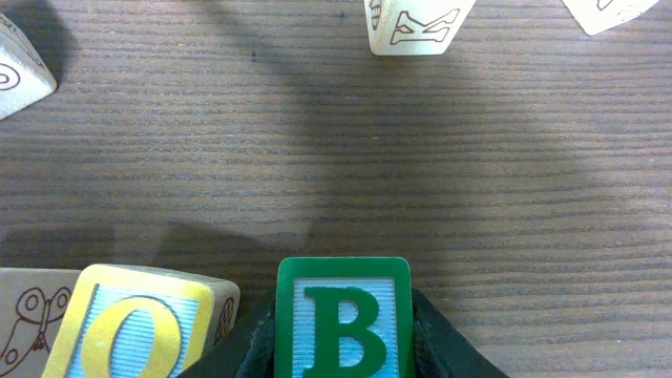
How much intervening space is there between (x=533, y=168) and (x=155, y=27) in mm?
147

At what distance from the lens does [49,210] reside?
0.342ft

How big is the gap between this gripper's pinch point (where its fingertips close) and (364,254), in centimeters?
2.2

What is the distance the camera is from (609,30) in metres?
0.14

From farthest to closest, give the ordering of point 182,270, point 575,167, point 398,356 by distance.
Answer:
point 575,167, point 182,270, point 398,356

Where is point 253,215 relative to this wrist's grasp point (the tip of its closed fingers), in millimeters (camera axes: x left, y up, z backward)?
(26, 25, -15)

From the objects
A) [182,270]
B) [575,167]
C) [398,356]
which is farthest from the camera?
[575,167]

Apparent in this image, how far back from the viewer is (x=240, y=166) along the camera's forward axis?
0.372ft

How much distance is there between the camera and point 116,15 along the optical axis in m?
0.12

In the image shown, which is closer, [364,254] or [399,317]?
[399,317]

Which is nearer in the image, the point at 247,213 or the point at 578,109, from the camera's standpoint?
the point at 247,213

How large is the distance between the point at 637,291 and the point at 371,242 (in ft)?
0.31

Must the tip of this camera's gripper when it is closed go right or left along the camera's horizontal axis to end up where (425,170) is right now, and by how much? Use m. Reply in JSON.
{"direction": "right", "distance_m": 0.031}

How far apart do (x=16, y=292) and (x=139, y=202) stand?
0.124ft

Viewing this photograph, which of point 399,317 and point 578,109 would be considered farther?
point 578,109

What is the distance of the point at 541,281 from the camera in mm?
113

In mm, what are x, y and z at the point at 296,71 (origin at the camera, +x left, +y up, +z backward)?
(15, 43, -124)

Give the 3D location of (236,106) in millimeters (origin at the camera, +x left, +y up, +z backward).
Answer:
(36, 29, -119)

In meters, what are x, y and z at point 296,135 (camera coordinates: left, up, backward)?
(0.015, 0.018, -0.118)

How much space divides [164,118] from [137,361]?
7.7 cm

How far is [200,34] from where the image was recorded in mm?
124

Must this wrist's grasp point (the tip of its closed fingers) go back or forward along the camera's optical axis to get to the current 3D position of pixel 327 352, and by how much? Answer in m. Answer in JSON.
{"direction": "back", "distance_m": 0.022}

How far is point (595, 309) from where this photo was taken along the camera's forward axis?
11.3cm

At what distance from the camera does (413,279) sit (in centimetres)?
11.0

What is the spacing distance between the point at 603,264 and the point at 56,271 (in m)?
0.17

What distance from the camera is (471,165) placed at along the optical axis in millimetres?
122

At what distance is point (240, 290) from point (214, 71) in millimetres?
76
